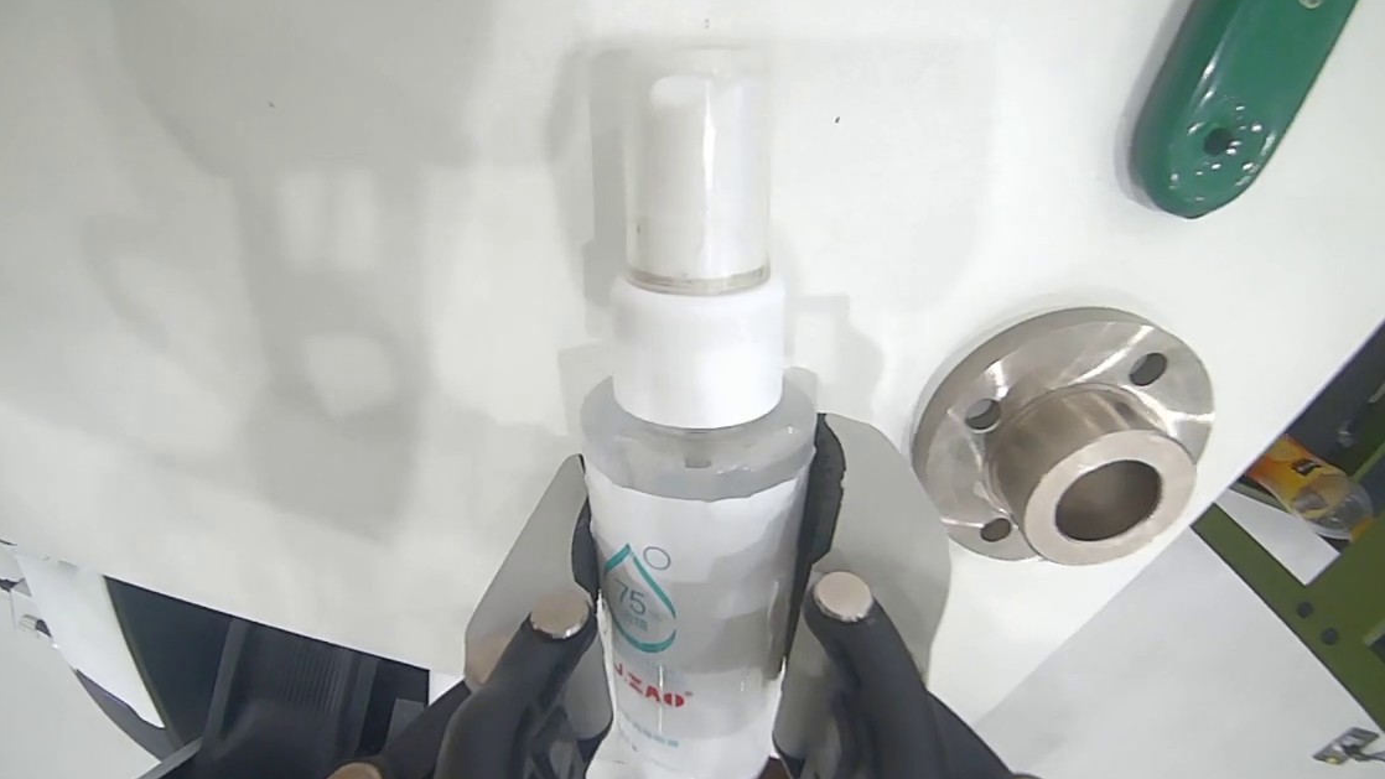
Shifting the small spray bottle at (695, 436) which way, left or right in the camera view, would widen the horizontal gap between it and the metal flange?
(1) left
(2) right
(1)
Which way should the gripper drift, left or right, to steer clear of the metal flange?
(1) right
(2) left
(2)
